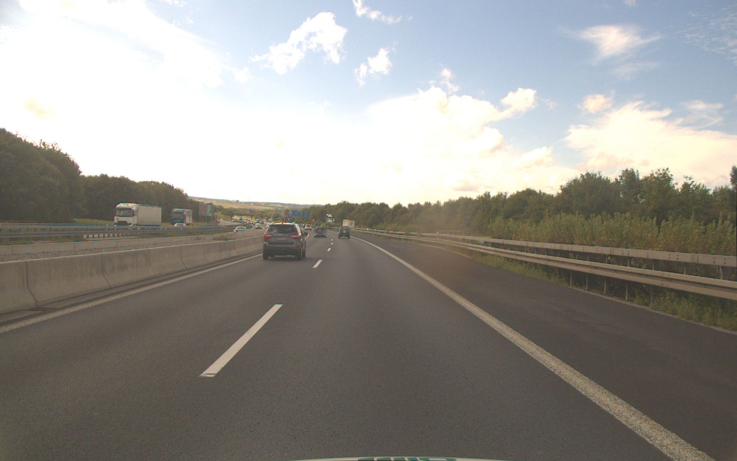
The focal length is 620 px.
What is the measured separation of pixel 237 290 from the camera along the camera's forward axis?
15338mm

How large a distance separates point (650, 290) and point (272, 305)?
30.1 feet

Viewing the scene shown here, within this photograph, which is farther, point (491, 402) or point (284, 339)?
point (284, 339)

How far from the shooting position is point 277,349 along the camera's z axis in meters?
7.91

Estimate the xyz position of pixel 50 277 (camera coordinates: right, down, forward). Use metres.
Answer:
(-6.61, 0.98, 12.66)

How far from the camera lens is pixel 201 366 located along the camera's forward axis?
6.86 meters

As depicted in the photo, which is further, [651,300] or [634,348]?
[651,300]

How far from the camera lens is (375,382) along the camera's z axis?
246 inches

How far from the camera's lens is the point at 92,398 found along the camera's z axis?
5.60 metres

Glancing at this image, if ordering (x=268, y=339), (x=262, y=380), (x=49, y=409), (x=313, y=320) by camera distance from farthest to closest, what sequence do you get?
(x=313, y=320), (x=268, y=339), (x=262, y=380), (x=49, y=409)

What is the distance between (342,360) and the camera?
24.0ft

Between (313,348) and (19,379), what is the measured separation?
10.7ft

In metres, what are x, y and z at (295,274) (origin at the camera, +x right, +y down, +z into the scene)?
(-2.61, 1.50, 20.40)

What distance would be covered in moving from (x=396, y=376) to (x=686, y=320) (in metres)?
6.70

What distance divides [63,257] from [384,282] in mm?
8417

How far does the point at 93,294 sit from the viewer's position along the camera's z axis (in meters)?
14.0

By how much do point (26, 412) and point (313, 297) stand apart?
8691 millimetres

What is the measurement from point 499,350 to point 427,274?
13.2 meters

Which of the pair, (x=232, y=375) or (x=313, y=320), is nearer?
(x=232, y=375)

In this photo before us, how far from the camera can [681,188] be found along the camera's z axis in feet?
237

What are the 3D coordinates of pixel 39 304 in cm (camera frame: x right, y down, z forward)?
(-641, 142, 1187)

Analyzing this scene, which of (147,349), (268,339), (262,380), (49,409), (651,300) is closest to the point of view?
(49,409)

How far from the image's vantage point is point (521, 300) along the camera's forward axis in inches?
535
